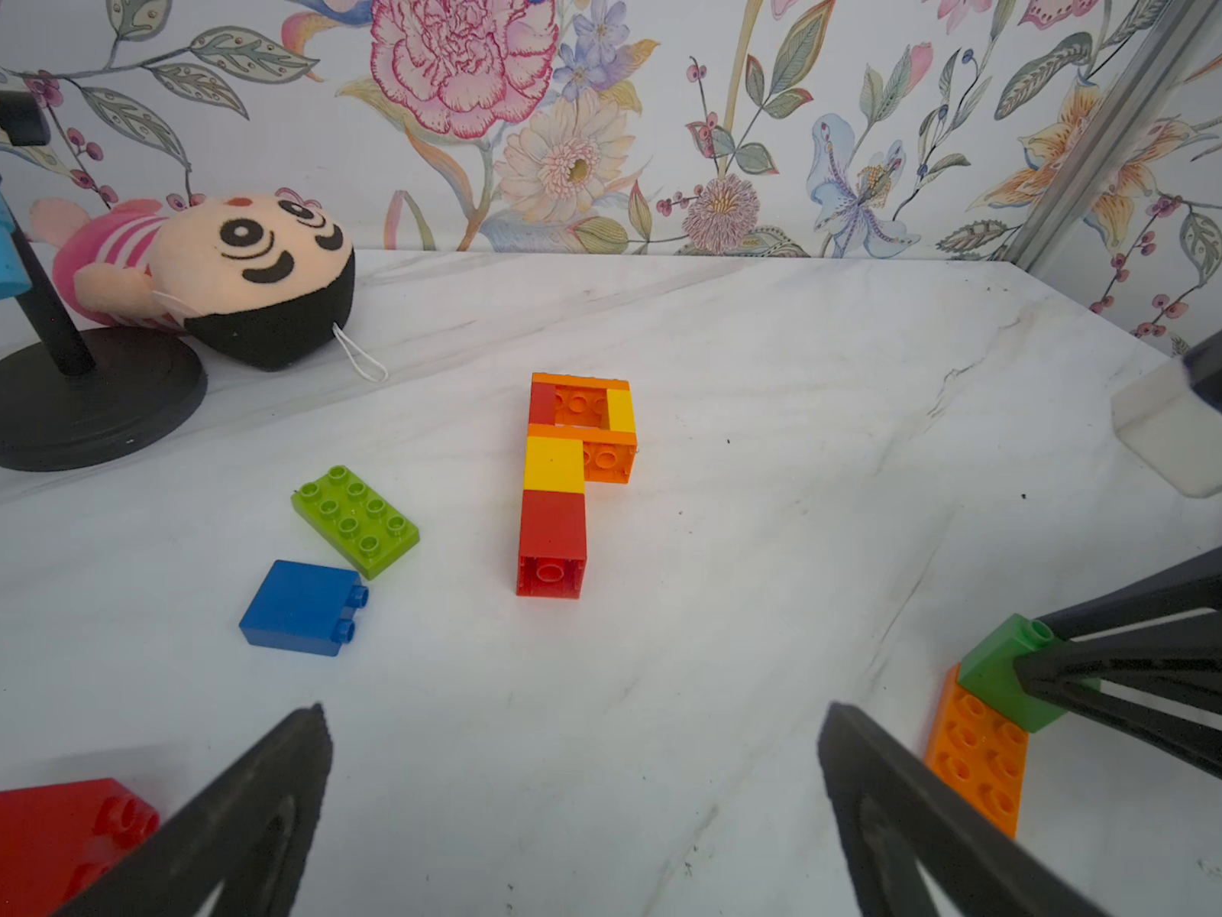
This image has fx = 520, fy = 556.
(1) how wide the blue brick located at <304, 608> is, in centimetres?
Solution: 4.2 centimetres
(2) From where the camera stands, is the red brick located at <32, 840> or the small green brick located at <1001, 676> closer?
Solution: the red brick
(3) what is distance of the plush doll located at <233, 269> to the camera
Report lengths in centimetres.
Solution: 28.8 centimetres
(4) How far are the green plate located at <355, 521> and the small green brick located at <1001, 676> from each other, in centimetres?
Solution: 29.8 centimetres
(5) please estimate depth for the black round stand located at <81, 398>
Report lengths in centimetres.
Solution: 28.6 centimetres
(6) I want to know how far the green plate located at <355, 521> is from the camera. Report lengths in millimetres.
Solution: 258 millimetres
